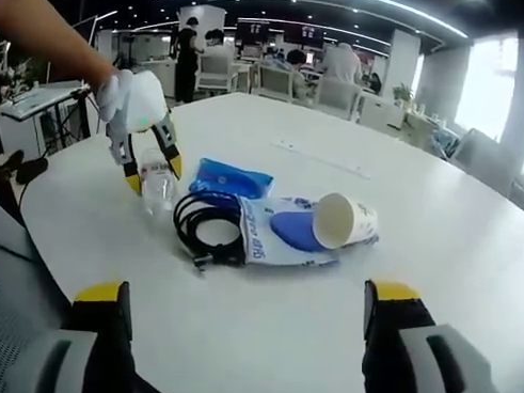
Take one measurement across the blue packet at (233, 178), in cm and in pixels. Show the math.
Physical size ≈ 12.9 cm
Endpoints: (197, 174), (271, 183)
Size in the image = sqrt((271 - 197)^2 + (183 - 174)^2) = 75 px
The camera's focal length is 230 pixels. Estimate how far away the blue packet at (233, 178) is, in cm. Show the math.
Distance = focal length * physical size / size in the image = 230 * 12.9 / 75 = 39.6 cm
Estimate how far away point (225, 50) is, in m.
2.64
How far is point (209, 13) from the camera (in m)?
4.58
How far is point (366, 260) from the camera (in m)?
0.29
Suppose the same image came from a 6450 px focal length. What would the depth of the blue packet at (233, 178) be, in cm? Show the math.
Distance = focal length * physical size / size in the image = 6450 * 12.9 / 75 = 1109.4 cm
